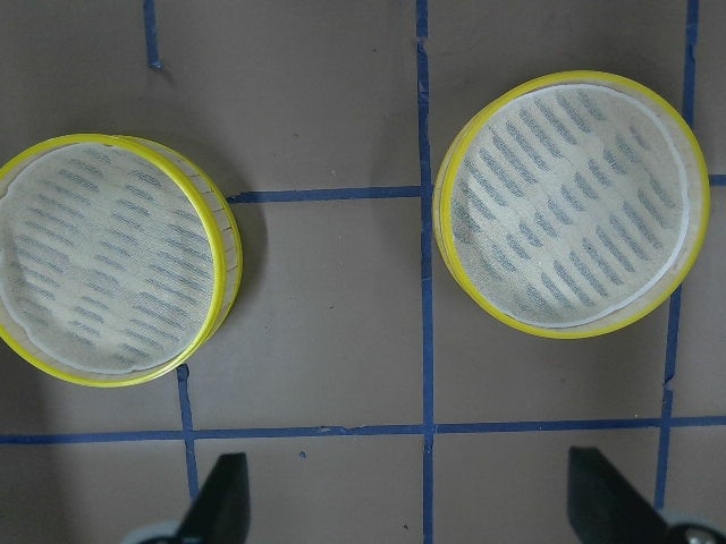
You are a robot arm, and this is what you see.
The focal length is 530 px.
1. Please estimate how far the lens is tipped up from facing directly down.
10 degrees
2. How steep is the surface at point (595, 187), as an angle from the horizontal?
1 degree
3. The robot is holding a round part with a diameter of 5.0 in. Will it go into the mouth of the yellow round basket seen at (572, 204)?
Yes
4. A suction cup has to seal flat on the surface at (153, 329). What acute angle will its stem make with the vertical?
3 degrees
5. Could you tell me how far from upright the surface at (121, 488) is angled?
90 degrees
